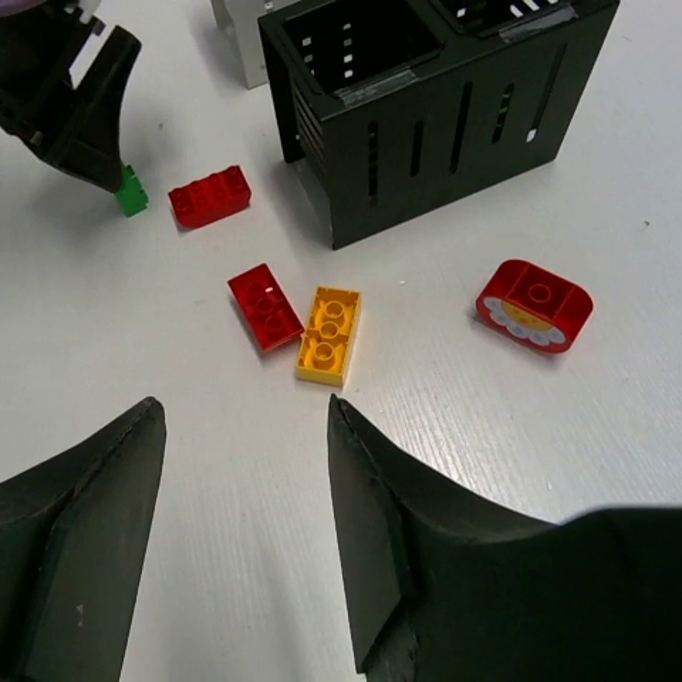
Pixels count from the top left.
How long do you think the orange-yellow brick at (328, 334) is?

69 mm

the depth at the red brick at (264, 306)?

399 mm

Ignore everything else; how wide is the red brick at (264, 306)?

34 mm

Let's figure out how wide the orange-yellow brick at (328, 334) is.

36 mm

What's the camera depth reading for the black container?

334 mm

